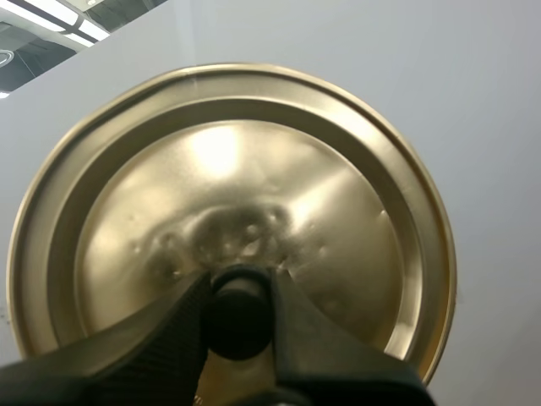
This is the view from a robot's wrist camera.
Q1. distance camera pixel (265, 15)
Reply in plain English.
A1. Relative to the camera, pixel (265, 15) sits at a depth of 292 mm.

Q2. camera to pixel (377, 52) distance pls
Reply in plain English.
A2. The depth of pixel (377, 52) is 298 mm.

Q3. Range to pixel (444, 39)? Reply in plain English.
A3. The camera is separated from pixel (444, 39) by 301 mm.

Q4. Depth estimate for pixel (478, 126), please. Reply in plain English.
A4. Pixel (478, 126) lies at roughly 301 mm from the camera.

Q5. how far away is pixel (470, 230) from the camera in this shot
Reply in plain English.
A5. The range from the camera to pixel (470, 230) is 293 mm.

Q6. Pixel (485, 83) — depth? Reply in plain English.
A6. From the lens, pixel (485, 83) is about 302 mm away.

Q7. Tell me the distance from the camera to pixel (462, 79). Reply in plain English.
A7. Pixel (462, 79) appears at a camera distance of 301 mm.

